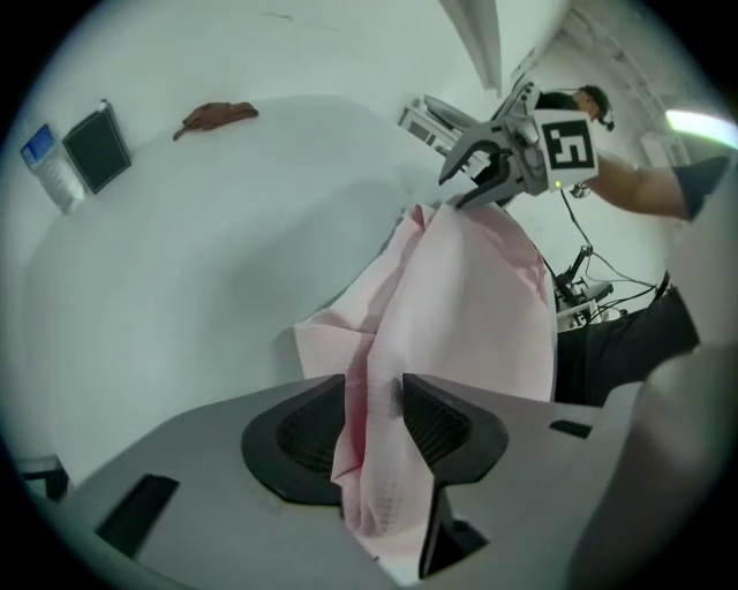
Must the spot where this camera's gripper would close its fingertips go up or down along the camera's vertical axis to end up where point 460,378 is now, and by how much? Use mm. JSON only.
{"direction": "down", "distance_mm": 21}

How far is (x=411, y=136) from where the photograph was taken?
40.5cm

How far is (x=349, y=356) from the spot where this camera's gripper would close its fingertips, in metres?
0.027

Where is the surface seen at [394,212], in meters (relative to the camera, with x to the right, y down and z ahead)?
(0.029, -0.106, 0.212)

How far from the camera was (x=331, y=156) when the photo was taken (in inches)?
8.69

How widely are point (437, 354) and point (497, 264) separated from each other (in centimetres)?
15.1

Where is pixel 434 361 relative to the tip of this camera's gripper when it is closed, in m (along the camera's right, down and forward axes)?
(0.042, 0.001, 0.021)

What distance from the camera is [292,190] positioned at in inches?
6.99

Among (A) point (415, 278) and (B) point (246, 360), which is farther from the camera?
(A) point (415, 278)

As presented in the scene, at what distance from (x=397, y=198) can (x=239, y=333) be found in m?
0.242

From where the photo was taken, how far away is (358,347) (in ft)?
0.395

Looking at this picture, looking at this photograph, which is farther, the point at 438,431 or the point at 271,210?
the point at 271,210

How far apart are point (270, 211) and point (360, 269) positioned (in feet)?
0.376

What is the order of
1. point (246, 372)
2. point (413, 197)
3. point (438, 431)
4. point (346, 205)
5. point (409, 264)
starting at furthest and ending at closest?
point (413, 197) > point (346, 205) > point (409, 264) > point (246, 372) > point (438, 431)

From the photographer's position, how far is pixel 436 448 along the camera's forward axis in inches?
2.52

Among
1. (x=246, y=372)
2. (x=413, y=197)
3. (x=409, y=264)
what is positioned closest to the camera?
(x=246, y=372)

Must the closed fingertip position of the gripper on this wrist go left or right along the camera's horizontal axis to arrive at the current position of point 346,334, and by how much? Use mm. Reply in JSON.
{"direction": "left", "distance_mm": 27}

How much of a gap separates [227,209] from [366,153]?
24.0 centimetres

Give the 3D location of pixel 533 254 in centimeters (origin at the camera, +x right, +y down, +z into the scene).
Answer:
(29.0, -7.2, 24.4)

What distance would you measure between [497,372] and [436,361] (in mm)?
78

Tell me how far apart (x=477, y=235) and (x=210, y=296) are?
0.289 m

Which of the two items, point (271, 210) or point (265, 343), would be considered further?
point (271, 210)

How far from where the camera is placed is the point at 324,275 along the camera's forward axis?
15.1 cm

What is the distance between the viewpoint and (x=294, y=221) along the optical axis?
6.45 inches

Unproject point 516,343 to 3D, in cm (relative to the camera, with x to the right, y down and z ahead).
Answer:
(15.8, 5.5, 15.7)

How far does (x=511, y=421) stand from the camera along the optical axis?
3.9 cm

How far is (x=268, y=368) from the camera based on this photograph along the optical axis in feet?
0.362
